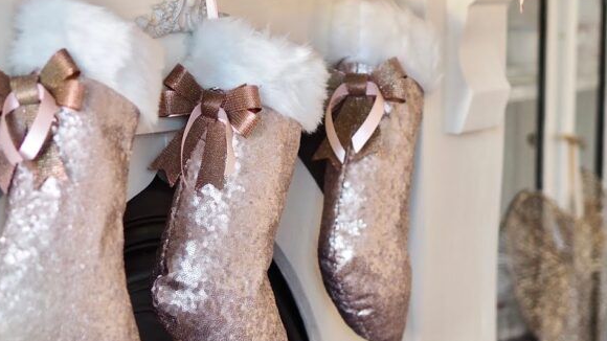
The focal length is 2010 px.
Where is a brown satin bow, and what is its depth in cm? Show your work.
Pixel: (25, 116)
Endpoints: (3, 191), (60, 48)
Size in pixels = √((60 - 3)² + (191 - 48)²) = 154 px
Physical size ≈ 16.8 cm
Distance from the camera = focal length × physical size / size in pixels = 2010 × 16.8 / 154 = 219.3 cm
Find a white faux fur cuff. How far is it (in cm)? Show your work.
Pixel: (89, 46)
Endpoints: (17, 13), (160, 80)
Size in pixels = √((160 - 17)² + (80 - 13)²) = 158 px
Physical size ≈ 17.3 cm
Distance from the camera = focal length × physical size / size in pixels = 2010 × 17.3 / 158 = 220.1 cm
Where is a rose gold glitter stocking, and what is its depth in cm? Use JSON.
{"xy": [80, 211], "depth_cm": 219.0}
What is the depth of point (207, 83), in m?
2.408
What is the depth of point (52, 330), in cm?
219.5
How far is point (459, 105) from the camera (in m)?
2.832
